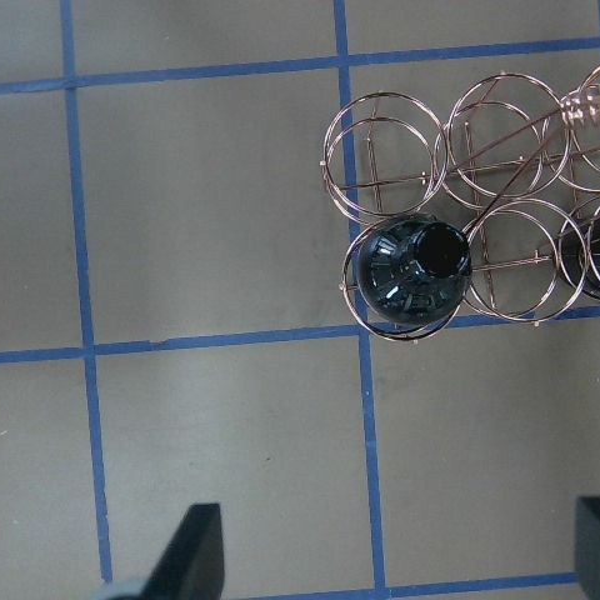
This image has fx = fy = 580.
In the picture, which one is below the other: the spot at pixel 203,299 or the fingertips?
the fingertips
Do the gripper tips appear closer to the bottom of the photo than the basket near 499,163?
yes
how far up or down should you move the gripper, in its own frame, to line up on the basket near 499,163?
14.7 centimeters up
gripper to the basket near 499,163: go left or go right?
right
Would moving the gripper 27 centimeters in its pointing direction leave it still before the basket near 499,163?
yes
